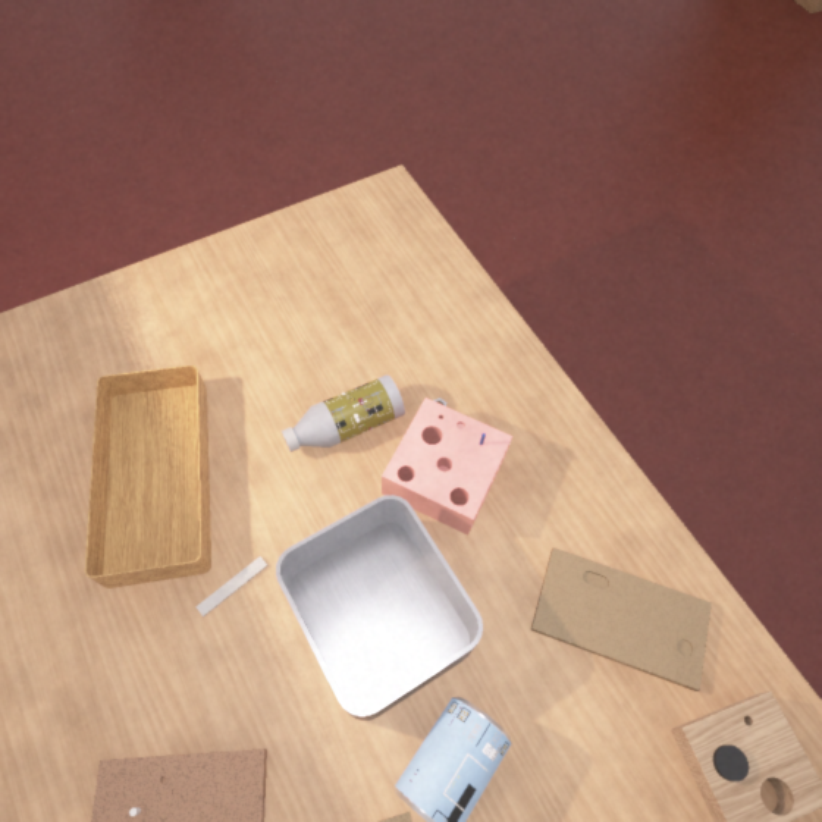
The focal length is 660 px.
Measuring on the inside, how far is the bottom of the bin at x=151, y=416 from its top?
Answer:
0.048 m
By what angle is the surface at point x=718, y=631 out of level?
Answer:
0 degrees
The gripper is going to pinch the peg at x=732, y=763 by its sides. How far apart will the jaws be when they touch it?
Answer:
0.034 m
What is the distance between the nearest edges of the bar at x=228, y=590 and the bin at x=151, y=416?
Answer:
0.027 m
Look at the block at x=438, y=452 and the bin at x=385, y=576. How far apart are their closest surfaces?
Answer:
0.023 m
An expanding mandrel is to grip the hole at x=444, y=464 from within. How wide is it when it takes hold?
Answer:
0.019 m
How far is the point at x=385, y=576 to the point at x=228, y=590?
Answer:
0.185 m
